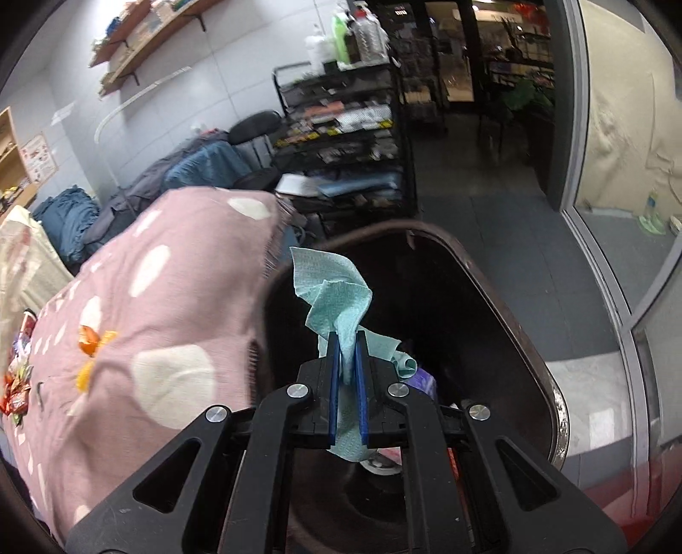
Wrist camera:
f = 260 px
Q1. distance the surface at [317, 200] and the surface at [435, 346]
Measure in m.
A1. approximately 0.513 meters

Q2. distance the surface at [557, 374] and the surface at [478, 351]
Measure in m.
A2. approximately 0.730 meters

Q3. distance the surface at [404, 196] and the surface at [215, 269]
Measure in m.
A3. approximately 0.585 meters

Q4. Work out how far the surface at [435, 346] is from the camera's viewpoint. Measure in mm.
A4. approximately 371 millimeters

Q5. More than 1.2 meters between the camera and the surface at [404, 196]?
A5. no

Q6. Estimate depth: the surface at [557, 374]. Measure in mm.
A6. approximately 617 millimeters

